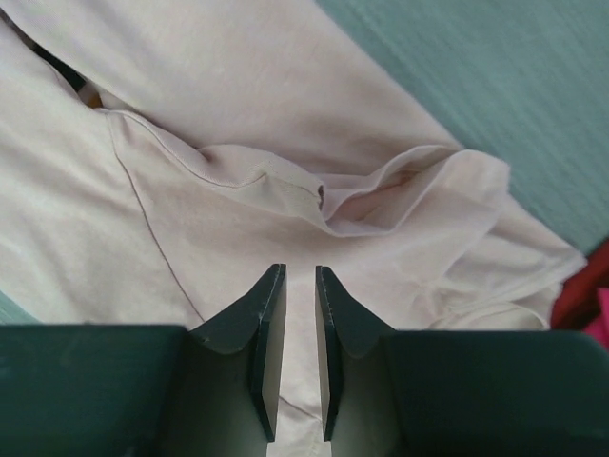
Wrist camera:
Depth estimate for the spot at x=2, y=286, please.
~0.209 meters
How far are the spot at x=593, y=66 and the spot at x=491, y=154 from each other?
~0.076 meters
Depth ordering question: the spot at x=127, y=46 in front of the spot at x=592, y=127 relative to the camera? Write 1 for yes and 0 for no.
1
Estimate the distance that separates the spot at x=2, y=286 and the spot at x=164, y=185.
~0.109 meters
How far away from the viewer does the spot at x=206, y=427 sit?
~0.046 meters
